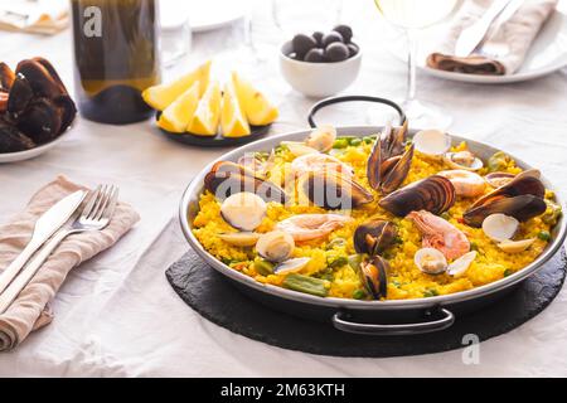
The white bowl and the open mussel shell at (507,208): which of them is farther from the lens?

white bowl

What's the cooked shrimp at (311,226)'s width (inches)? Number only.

0.7

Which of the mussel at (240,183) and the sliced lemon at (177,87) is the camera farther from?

sliced lemon

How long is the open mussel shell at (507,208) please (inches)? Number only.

2.4

